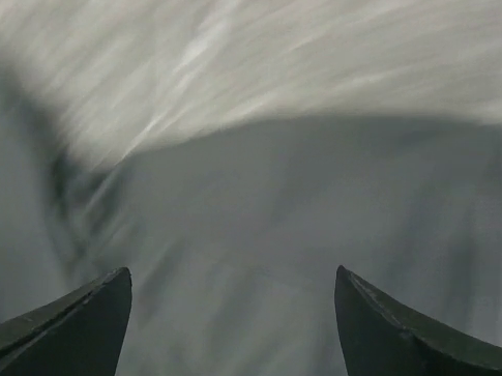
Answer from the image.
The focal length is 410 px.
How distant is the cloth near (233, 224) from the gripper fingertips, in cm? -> roughly 14.9 cm
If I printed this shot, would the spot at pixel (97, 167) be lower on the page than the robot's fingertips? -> no
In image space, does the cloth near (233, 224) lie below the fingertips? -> no
